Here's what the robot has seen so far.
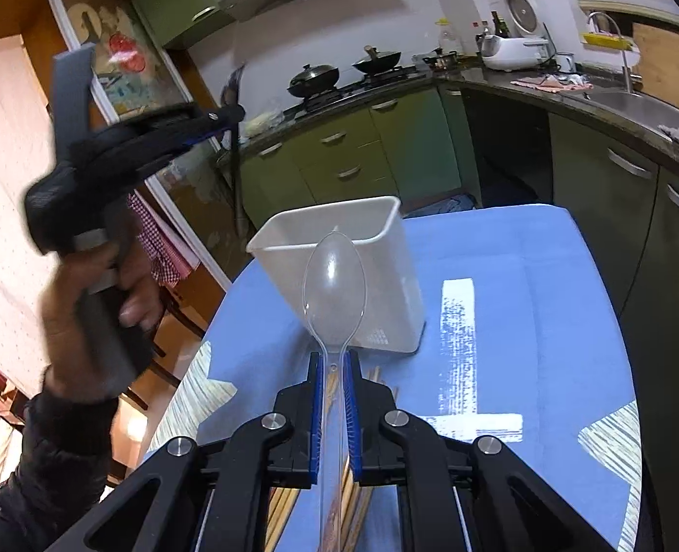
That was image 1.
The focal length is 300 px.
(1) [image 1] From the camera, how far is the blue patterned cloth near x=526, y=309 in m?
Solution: ~0.289m
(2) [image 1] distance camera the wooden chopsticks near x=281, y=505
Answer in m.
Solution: ~0.225m
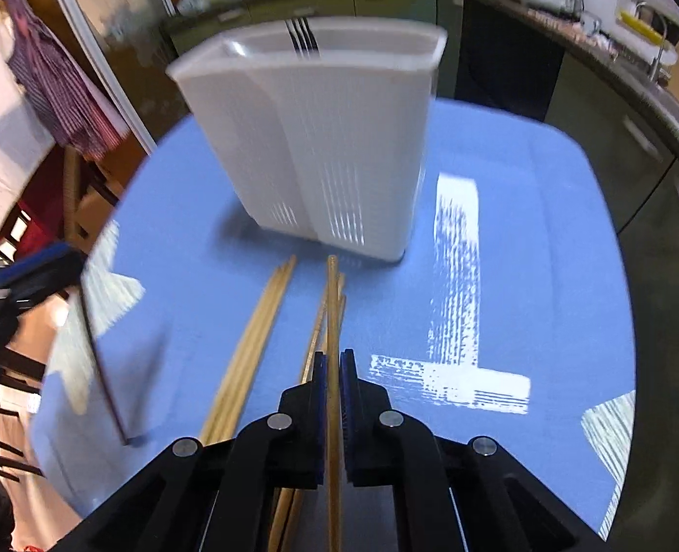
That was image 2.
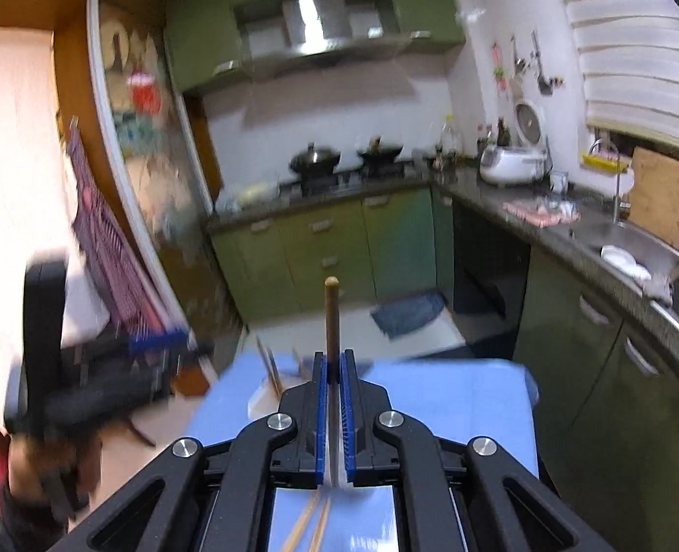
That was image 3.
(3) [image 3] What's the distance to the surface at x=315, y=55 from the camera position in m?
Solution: ~1.339m
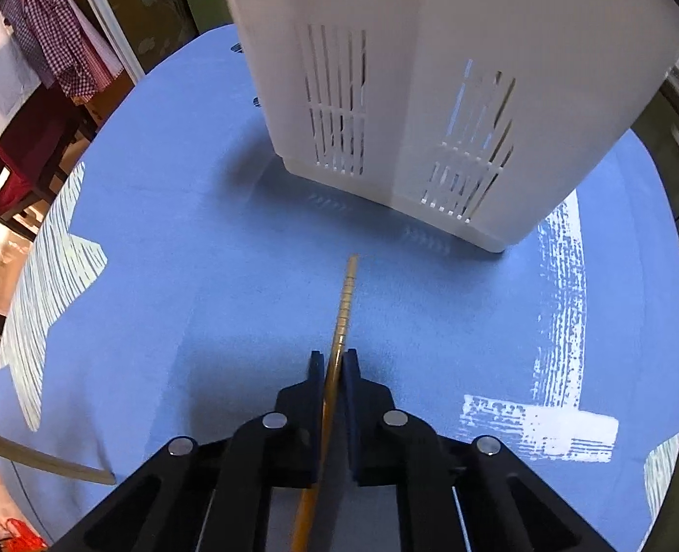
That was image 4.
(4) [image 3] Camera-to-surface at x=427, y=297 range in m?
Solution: ~1.914m
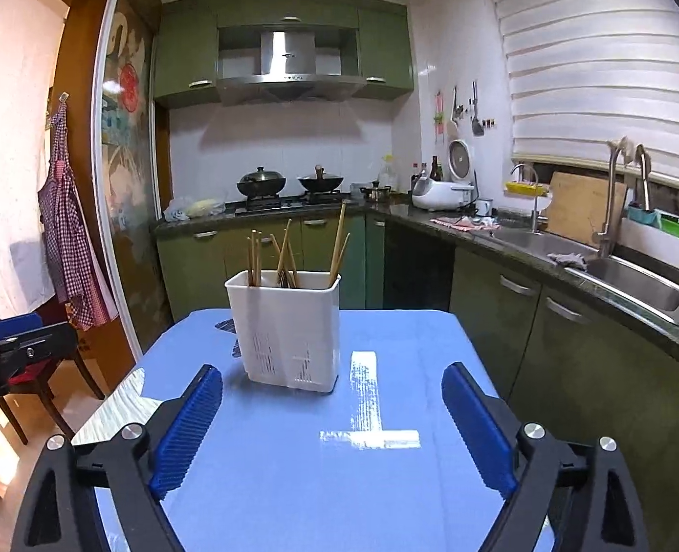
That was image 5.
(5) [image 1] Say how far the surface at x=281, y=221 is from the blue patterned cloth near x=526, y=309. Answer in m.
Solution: ~0.288m
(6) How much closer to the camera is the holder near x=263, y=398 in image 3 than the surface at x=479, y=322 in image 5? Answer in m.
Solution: 0.595m
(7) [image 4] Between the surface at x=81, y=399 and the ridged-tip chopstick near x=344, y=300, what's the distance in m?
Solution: ~0.170m
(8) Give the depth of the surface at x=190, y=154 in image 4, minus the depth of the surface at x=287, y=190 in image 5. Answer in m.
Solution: -1.993m
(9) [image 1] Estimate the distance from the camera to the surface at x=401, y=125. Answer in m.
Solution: ~1.449m
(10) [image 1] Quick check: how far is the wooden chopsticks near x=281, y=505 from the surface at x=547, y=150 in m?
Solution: ~1.028m
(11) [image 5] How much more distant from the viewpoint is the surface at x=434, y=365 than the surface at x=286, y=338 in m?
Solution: ~0.072m
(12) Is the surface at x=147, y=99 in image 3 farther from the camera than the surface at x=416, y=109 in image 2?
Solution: yes
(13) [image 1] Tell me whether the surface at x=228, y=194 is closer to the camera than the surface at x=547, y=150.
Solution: no
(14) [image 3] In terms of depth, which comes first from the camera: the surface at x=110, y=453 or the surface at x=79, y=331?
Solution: the surface at x=79, y=331
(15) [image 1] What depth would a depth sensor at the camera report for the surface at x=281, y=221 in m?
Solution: ~0.313m
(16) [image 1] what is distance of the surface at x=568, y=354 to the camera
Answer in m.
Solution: ~0.230m
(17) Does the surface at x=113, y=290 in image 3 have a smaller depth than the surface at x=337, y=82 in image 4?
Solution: no
